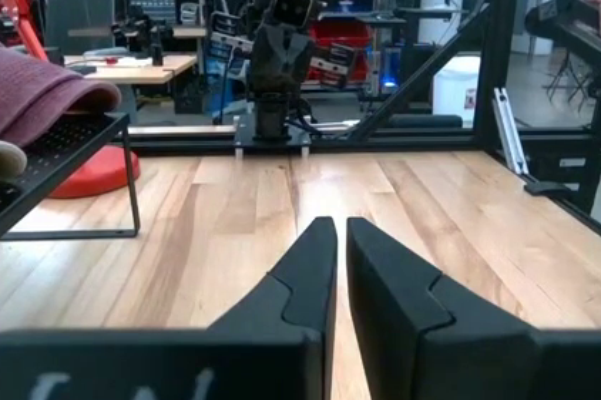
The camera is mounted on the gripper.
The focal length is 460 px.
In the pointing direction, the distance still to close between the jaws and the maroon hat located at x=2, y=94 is 234 mm.
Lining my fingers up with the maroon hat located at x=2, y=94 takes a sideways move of 230 mm left.
